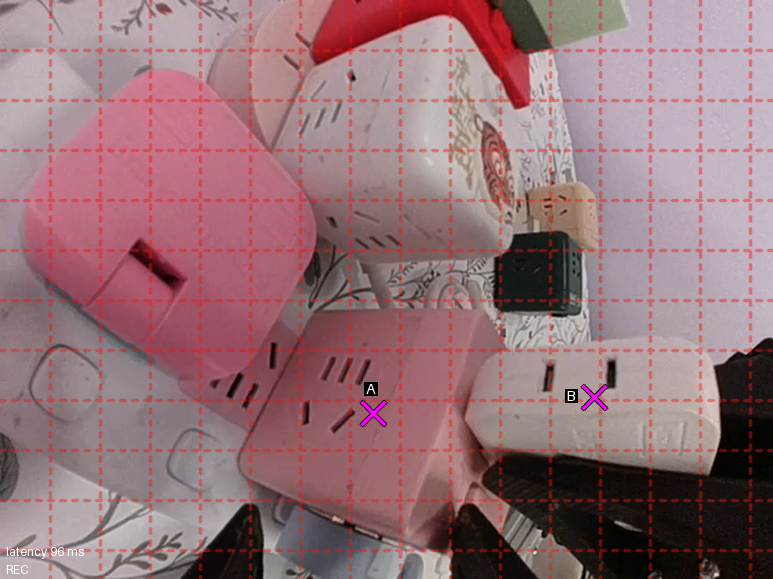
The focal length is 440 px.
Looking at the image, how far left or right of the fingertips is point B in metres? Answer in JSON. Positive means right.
{"right_m": 0.04}
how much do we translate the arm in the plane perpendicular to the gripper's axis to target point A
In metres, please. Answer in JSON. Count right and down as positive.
{"right_m": 0.00, "down_m": -0.02}
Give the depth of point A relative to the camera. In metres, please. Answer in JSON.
{"estimate_m": 0.10}
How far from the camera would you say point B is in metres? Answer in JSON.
{"estimate_m": 0.07}
